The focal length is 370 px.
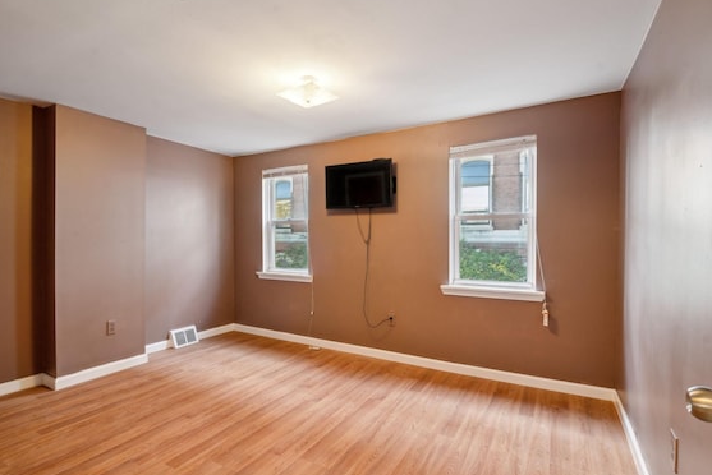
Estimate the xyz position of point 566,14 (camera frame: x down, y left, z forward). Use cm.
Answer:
(-111, -105, 189)

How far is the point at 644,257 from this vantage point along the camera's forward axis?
6.57 ft

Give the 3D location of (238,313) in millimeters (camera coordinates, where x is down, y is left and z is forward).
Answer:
(1022, 1582, 4844)

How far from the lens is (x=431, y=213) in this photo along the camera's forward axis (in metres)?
3.53

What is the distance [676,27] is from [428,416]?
2495 millimetres

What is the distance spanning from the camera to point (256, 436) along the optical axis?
230 centimetres

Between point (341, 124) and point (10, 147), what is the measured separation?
9.02ft

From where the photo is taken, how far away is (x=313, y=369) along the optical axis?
3.46 m

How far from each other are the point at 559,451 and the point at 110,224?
3910 mm

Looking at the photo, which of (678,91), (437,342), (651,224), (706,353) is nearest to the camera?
(706,353)

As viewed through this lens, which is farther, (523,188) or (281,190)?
(281,190)

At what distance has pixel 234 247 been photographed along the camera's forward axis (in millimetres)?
4902

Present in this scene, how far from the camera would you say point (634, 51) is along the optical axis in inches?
87.5

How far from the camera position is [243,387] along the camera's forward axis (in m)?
3.03

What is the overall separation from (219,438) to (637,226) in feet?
9.29

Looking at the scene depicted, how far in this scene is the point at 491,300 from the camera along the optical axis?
10.6 feet

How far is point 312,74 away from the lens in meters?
2.50

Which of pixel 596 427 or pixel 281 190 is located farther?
pixel 281 190

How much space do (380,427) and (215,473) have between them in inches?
41.5

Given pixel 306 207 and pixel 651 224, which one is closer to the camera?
pixel 651 224

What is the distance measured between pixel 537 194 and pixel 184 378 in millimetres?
3420

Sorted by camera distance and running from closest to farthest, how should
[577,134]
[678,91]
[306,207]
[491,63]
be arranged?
[678,91], [491,63], [577,134], [306,207]

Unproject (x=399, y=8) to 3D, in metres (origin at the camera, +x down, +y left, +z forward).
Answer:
(-1.11, -0.21, 1.81)
